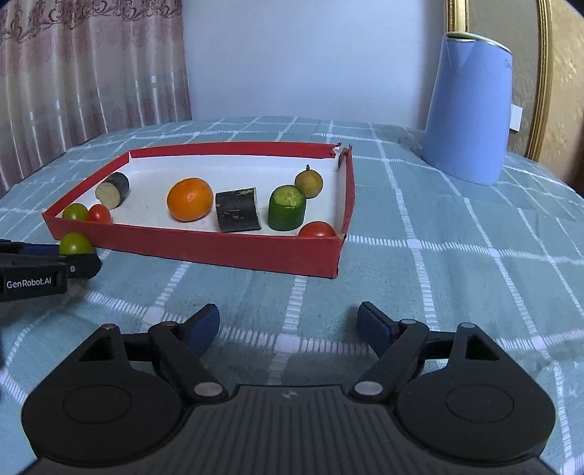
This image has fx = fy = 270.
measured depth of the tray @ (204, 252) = 18.8 cm.
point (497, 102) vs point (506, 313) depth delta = 11.5 cm.
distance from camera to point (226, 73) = 107.4 cm.
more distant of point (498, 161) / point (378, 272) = Point (498, 161).
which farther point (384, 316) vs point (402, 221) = Point (402, 221).
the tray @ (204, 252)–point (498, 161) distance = 42.4 cm.
